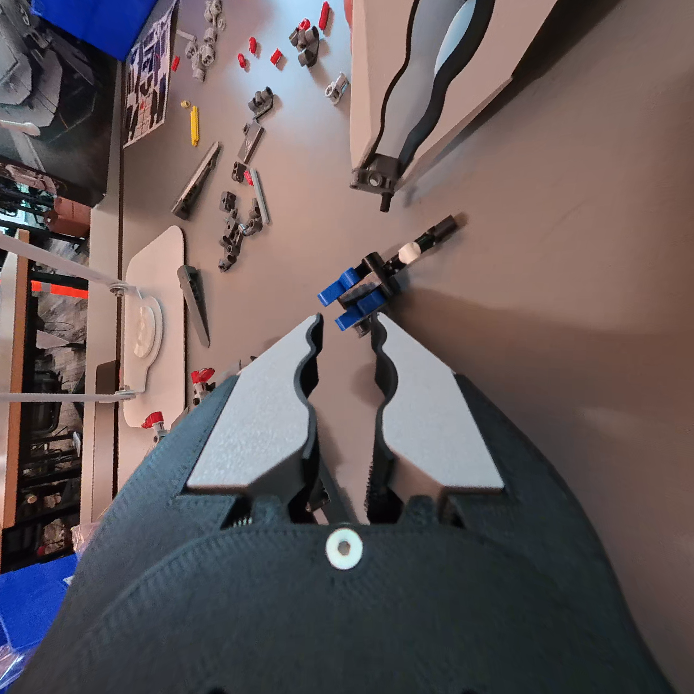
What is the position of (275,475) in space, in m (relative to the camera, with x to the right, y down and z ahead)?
(-0.016, 0.029, 0.066)

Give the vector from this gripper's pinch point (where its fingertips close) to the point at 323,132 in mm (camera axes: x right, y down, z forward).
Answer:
(-17, -134, 52)

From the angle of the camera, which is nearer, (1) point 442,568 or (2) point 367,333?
(1) point 442,568

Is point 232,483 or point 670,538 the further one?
point 670,538

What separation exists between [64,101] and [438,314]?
0.68 metres

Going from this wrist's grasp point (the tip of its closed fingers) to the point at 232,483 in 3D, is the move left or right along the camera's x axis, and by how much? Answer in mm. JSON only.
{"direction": "left", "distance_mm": 25}

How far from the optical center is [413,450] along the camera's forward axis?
0.229 feet

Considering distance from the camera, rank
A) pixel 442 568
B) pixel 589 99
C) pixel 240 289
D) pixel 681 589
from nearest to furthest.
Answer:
pixel 442 568 < pixel 681 589 < pixel 589 99 < pixel 240 289

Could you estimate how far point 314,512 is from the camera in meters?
0.17

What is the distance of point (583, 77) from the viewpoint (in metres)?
0.12

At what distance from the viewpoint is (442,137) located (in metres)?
0.13

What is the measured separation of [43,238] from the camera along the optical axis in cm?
435.4

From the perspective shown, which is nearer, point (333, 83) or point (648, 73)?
point (648, 73)

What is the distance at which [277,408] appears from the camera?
0.266 ft

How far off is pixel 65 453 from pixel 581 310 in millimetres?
4565

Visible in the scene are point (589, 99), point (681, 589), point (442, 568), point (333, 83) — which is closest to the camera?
point (442, 568)

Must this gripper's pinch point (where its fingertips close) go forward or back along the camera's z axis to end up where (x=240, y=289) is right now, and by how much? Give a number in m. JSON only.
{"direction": "forward", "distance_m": 0.101}

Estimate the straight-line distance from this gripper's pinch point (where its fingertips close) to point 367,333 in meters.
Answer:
0.02

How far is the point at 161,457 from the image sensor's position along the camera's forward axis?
6.8 cm

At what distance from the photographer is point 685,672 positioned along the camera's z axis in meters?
0.09

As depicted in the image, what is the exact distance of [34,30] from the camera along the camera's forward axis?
422 mm

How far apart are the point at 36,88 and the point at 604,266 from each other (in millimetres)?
730

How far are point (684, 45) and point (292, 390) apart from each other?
0.18 m

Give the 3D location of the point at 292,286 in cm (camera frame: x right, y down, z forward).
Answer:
(-4.0, -4.5, 21.4)

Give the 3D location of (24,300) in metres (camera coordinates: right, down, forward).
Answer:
(-1.375, -0.198, 1.243)

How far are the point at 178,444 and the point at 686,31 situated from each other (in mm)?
211

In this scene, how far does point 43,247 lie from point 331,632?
6.68 metres
